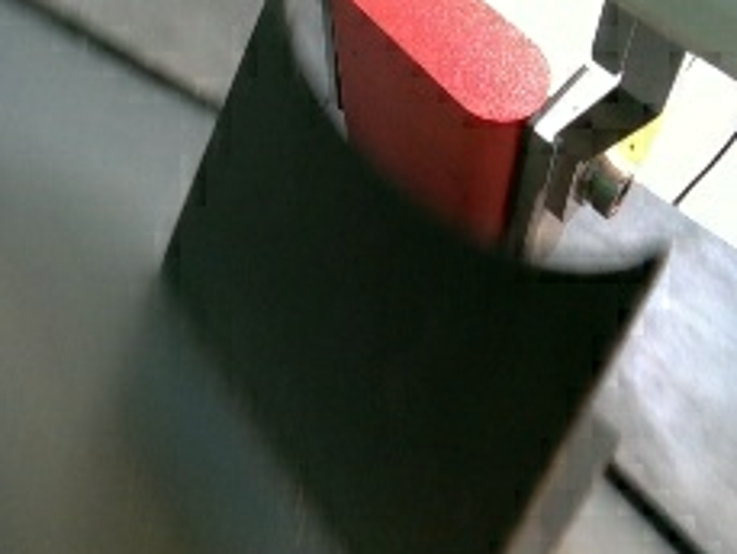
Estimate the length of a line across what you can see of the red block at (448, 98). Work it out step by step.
Physical size ≈ 7.7 cm
Endpoints: (332, 3), (517, 154)
Size in pixels = √((517 - 332)² + (154 - 3)²) = 239 px
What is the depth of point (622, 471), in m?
0.286
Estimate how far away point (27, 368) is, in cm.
9.4
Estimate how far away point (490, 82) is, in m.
0.145
